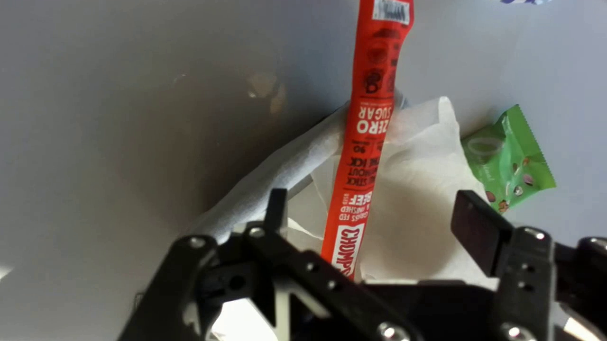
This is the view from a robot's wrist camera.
Q1. Which one is more in the foreground, the surface at [546, 98] or the surface at [22, 323]?
A1. surface at [22, 323]

Q2. Tell me the distance between the surface at [227, 108] and the red stick at [363, 151]. Answer in cm. Leave out the unit.
A2. 12.3

Q3. Are the camera and the red stick at [363, 151] separated by more than 12 centimetres? Reply YES or NO.
A3. YES

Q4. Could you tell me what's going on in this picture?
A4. Black gripper jaws are positioned over a long red Chomps snack stick lying on crumpled white material, with a green packet nearby on a grey surface.

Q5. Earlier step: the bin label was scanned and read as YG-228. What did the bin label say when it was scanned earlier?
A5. YG-228

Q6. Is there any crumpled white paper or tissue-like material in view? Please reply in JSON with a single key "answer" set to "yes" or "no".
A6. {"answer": "yes"}

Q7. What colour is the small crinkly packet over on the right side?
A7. Green

